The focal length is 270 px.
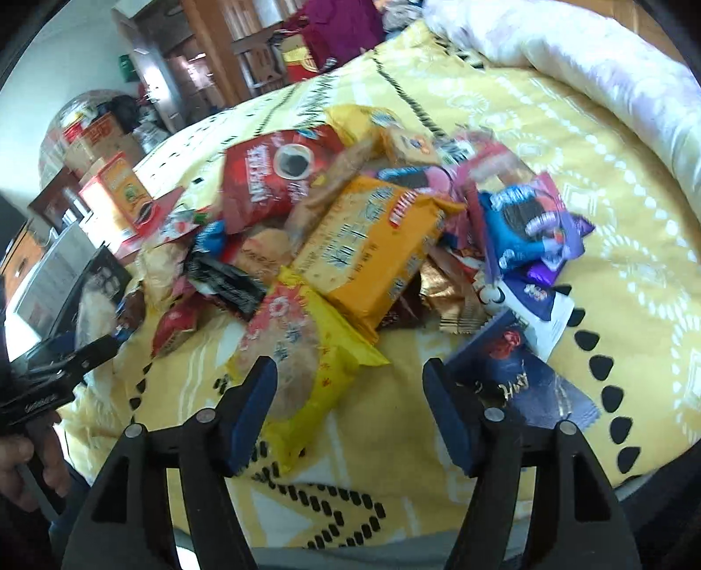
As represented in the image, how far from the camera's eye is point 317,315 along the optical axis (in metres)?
0.120

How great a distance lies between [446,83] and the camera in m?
0.393

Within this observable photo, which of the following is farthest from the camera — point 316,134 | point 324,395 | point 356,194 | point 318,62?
point 318,62

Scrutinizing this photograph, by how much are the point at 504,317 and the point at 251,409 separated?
4.11 inches

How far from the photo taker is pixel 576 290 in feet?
0.407

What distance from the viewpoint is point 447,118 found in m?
0.309

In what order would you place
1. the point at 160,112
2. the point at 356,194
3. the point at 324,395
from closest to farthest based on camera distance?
1. the point at 324,395
2. the point at 356,194
3. the point at 160,112

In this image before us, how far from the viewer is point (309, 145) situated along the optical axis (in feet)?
0.574

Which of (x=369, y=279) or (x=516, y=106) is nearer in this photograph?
(x=369, y=279)

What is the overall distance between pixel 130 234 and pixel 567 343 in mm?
524

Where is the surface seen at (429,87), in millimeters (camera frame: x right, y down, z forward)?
(153, -385, 407)

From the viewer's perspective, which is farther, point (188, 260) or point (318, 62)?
point (318, 62)

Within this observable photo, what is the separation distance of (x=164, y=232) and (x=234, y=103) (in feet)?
6.810

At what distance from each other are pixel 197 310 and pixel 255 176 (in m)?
0.107

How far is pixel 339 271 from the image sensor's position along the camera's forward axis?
127 millimetres

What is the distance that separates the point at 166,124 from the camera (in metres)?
1.508

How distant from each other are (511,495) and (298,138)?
0.219m

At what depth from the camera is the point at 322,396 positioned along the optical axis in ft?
0.356

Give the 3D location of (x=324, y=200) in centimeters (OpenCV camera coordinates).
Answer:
(-1.6, -5.0, 15.7)

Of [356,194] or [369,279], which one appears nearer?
[369,279]

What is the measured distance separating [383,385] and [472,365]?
44 millimetres

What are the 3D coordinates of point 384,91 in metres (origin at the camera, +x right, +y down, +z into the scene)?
(0.072, -0.410, 0.462)

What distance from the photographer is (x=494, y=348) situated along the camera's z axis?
0.099m
